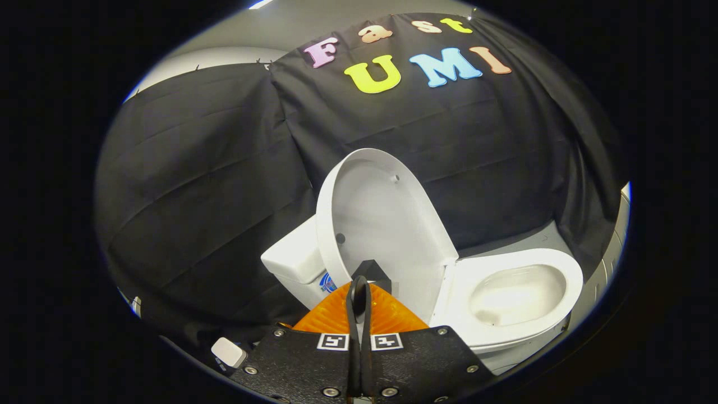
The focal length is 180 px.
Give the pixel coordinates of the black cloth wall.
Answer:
(196,184)

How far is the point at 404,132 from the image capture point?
2.935 ft

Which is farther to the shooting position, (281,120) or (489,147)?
(281,120)

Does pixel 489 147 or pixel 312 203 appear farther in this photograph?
pixel 312 203

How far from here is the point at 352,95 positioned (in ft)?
2.897

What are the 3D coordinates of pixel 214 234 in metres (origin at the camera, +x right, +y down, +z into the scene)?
(-0.715, 0.136, 0.653)

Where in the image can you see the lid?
(381,224)

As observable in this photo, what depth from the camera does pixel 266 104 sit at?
88.2 centimetres

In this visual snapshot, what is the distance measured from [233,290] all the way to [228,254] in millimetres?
216

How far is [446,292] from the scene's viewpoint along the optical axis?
13.80 inches

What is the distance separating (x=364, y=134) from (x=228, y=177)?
2.559ft

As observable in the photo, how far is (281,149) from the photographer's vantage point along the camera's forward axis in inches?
37.68

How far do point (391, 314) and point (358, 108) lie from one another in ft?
3.583

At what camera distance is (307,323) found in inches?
3.29

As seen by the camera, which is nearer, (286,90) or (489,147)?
(489,147)

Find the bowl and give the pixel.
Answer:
[519,298]

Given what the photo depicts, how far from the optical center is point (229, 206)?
0.730m

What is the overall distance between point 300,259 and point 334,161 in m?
0.941

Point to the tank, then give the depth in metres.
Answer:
(294, 258), 0.192 metres

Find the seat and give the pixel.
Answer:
(519, 264)

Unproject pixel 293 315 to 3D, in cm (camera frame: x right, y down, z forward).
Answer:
(-42.2, 71.6, 85.1)

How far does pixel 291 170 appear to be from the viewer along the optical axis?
3.259 feet
